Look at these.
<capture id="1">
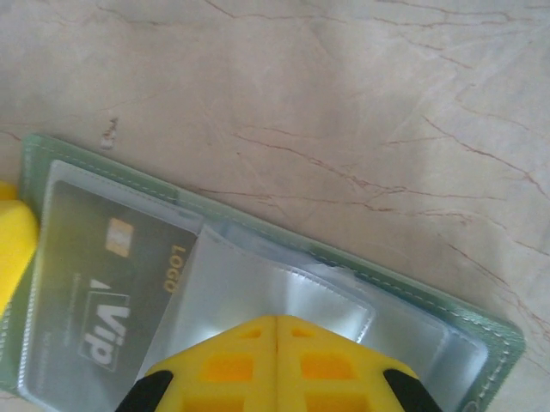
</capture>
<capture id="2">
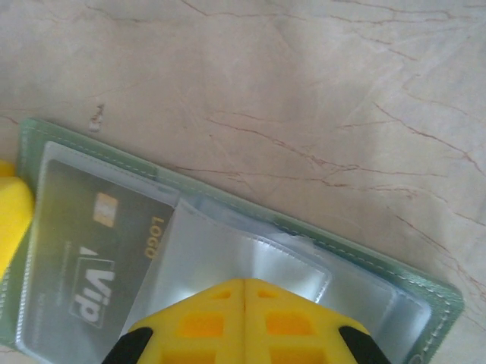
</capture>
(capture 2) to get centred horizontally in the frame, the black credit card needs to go right.
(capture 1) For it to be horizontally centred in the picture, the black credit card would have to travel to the right.
